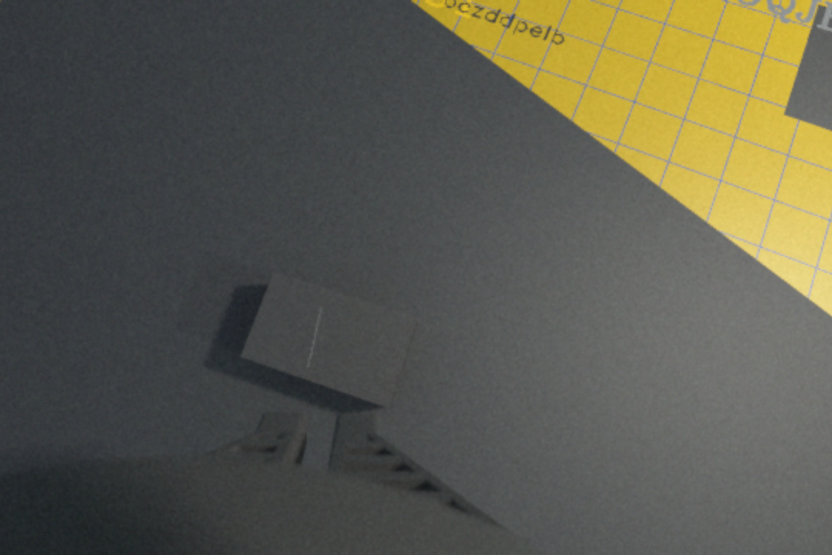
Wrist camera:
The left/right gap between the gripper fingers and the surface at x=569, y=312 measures eighty-seven millimetres right.
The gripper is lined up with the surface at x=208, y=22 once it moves seventy-three millimetres left and one hundred nine millimetres up.
